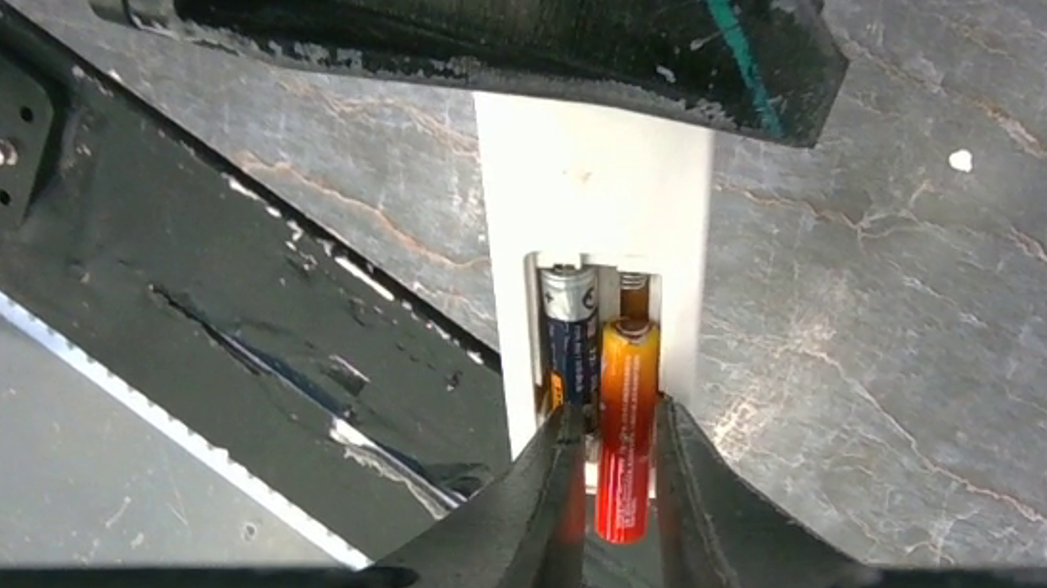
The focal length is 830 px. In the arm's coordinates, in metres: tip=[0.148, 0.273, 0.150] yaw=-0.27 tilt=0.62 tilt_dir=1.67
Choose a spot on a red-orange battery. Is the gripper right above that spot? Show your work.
Red-orange battery: at (628, 393)
Going straight down, the gripper lands at: (619, 419)
Error right in the picture ≈ 0.003 m
Error up in the picture ≈ 0.006 m
Picture right, in the arm's axes = (cos(yaw), sin(yaw)) = (cos(-0.27), sin(-0.27)) = (0.964, -0.267)
Picture up, in the arm's axes = (-sin(yaw), cos(yaw)) = (0.267, 0.964)
Move = error right × picture right + error up × picture up = 0.003 × (0.964, -0.267) + 0.006 × (0.267, 0.964) = (0.004, 0.005) m
Goal = tip + move = (0.148, 0.273) + (0.004, 0.005) = (0.152, 0.278) m
Distance to move = √(0.004² + 0.005²) = 0.006 m
Lined up (within 0.02 m)? 0.006 < 0.02, so yes
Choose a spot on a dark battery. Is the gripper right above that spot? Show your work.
Dark battery: at (567, 282)
Going straight down, the gripper lands at: (619, 419)
Error right in the picture ≈ -0.006 m
Error up in the picture ≈ 0.026 m
Picture right, in the arm's axes = (cos(yaw), sin(yaw)) = (cos(-0.27), sin(-0.27)) = (0.964, -0.267)
Picture up, in the arm's axes = (-sin(yaw), cos(yaw)) = (0.267, 0.964)
Move = error right × picture right + error up × picture up = -0.006 × (0.964, -0.267) + 0.026 × (0.267, 0.964) = (0.001, 0.027) m
Goal = tip + move = (0.148, 0.273) + (0.001, 0.027) = (0.149, 0.300) m
Distance to move = √(0.001² + 0.027²) = 0.027 m
Lined up (within 0.02 m)? 0.027 ≥ 0.02, so no
